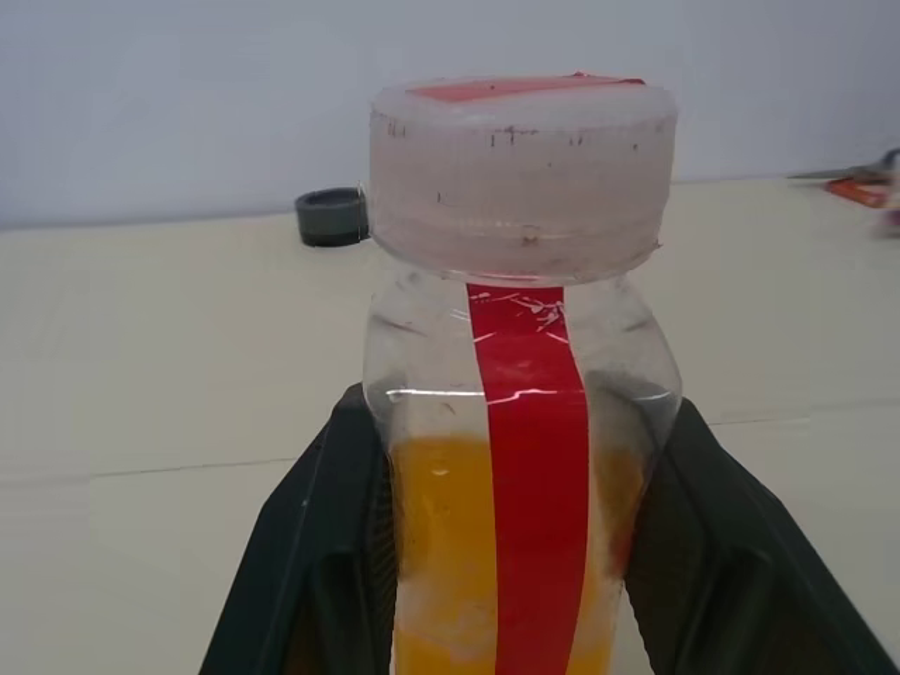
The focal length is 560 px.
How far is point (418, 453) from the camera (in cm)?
6.5
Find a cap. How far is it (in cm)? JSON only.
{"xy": [504, 176], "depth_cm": 5.8}
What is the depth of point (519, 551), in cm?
6.6
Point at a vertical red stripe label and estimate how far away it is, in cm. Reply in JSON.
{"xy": [526, 362], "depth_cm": 6.4}
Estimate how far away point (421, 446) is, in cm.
6.5
